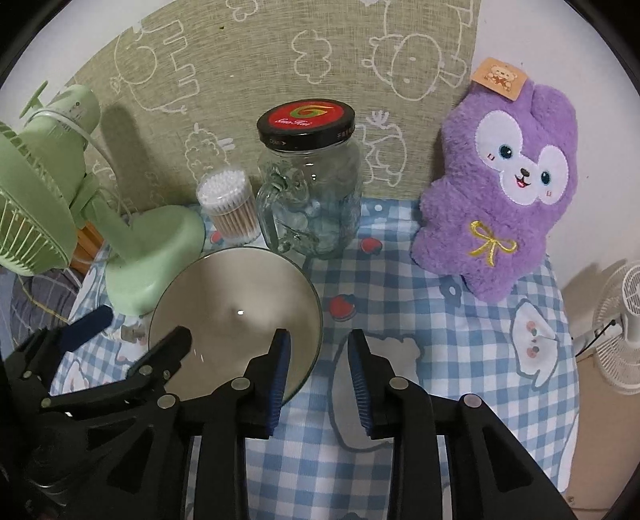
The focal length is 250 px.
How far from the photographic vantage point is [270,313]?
182 millimetres

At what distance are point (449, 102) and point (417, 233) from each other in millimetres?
140

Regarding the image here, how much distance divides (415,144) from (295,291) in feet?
0.632

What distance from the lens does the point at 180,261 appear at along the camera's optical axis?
9.90 inches

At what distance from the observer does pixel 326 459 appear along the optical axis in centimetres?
15.3

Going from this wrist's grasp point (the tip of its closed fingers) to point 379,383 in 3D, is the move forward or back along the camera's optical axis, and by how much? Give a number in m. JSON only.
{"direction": "back", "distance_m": 0.052}

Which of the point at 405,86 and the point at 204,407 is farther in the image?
the point at 405,86

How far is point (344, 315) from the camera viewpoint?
0.710ft

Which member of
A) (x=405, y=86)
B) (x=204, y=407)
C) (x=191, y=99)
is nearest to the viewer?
(x=204, y=407)

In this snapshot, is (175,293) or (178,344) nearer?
(178,344)

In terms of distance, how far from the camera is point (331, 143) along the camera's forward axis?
0.144m

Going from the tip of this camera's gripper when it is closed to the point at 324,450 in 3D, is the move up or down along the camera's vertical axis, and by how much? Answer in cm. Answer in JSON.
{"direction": "down", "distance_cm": 10.0}

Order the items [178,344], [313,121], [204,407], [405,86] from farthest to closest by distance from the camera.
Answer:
[405,86] > [313,121] > [178,344] > [204,407]

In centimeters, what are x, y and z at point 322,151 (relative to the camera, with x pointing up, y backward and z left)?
(8.3, -15.0, -0.3)

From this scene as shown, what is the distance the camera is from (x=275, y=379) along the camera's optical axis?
8.1 centimetres

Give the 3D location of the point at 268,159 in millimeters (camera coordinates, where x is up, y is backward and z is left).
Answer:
(86, -168, 37)

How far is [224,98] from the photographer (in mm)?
189

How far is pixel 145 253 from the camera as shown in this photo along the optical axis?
0.833 feet

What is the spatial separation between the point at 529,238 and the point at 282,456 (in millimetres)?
263

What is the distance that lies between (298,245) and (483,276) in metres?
0.176

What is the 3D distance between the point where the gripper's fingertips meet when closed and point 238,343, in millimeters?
83

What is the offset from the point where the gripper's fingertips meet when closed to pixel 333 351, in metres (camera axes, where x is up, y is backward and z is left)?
(-0.027, -0.072, -0.011)

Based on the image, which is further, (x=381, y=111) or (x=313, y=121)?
(x=381, y=111)

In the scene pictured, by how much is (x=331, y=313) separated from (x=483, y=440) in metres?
0.177

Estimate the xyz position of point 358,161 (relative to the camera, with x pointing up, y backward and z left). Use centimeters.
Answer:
(9.4, -18.6, -3.3)

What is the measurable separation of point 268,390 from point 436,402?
56 millimetres

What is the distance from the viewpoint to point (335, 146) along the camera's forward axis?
0.149 m
